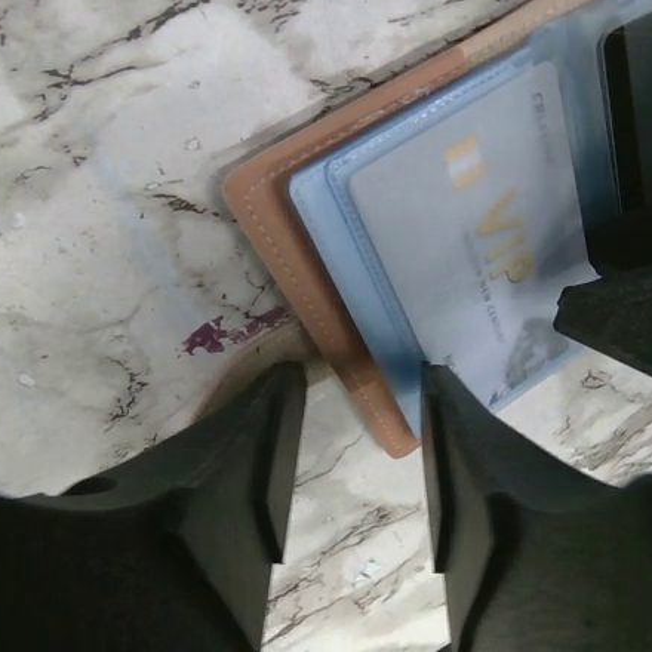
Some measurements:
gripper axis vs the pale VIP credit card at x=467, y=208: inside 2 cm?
No
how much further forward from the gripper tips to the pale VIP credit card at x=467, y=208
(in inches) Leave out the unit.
0.9
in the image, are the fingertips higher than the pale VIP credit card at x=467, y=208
No
